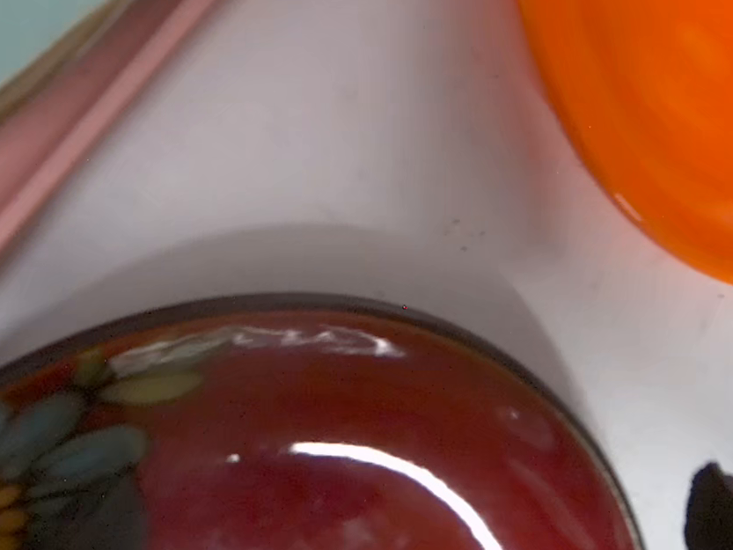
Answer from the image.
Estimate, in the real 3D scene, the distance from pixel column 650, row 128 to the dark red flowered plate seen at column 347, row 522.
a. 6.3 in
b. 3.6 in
b.

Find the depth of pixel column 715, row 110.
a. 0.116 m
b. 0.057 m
a.

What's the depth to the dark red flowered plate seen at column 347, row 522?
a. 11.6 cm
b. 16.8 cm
a.

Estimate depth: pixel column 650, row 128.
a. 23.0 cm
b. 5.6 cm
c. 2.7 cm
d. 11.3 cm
d.

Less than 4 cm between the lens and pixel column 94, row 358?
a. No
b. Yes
a.

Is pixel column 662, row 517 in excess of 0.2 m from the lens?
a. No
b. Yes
a.

